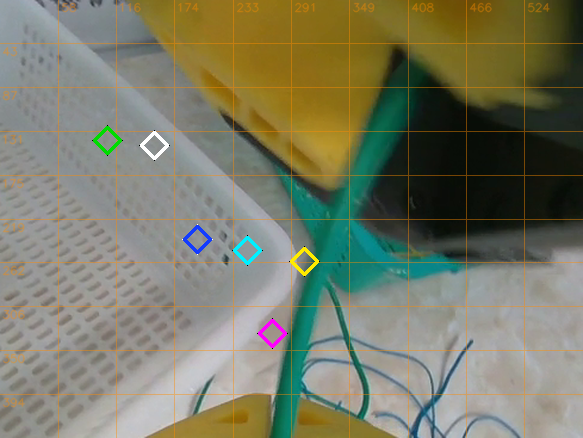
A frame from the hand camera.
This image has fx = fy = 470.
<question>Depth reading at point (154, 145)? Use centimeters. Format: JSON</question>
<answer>{"value_cm": 32.8}</answer>
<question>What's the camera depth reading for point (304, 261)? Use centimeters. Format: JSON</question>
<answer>{"value_cm": 42.3}</answer>
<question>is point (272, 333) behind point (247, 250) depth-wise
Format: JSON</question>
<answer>{"value": true}</answer>
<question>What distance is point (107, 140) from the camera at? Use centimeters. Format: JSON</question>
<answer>{"value_cm": 35.4}</answer>
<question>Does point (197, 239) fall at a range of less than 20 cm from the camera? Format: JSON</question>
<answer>{"value": false}</answer>
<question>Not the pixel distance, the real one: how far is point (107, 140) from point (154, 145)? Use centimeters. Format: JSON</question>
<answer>{"value_cm": 5.1}</answer>
